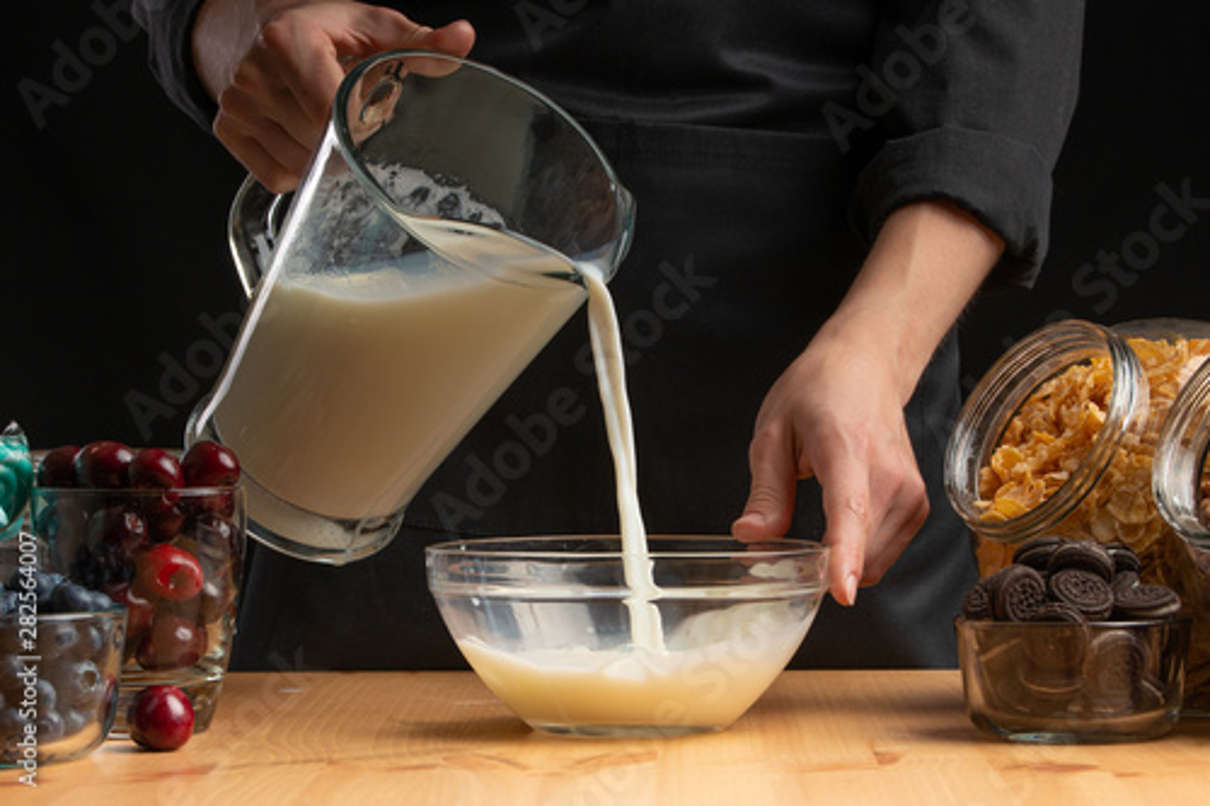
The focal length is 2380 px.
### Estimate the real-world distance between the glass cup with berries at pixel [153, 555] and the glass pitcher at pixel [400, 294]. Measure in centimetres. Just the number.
15.7

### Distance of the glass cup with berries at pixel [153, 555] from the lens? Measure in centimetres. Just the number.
97.7

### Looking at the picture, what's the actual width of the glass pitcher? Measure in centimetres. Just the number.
14.8

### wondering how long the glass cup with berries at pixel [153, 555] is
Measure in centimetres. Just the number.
12.5

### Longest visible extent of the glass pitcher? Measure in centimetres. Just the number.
23.4

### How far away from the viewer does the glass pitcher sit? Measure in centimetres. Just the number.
103.6

